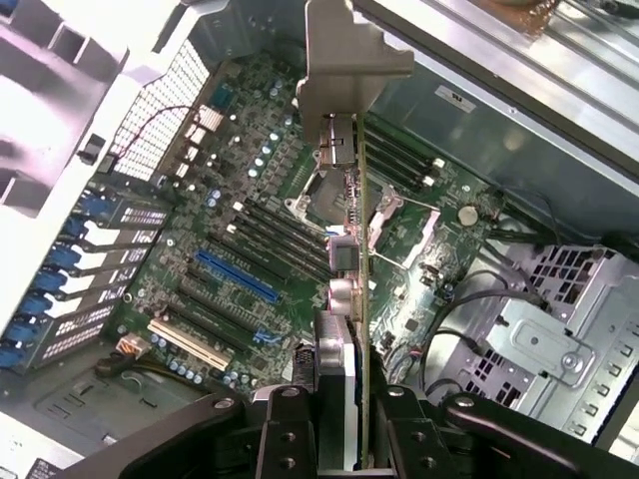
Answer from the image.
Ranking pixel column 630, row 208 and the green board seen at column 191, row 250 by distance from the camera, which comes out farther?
The green board seen at column 191, row 250.
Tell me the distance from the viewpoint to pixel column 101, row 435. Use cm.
27.3 centimetres.
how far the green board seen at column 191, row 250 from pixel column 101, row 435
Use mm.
176 millimetres.
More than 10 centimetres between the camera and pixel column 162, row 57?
Yep.
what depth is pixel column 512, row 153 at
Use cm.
30.0 centimetres.
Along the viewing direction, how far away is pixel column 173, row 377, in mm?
391 millimetres.
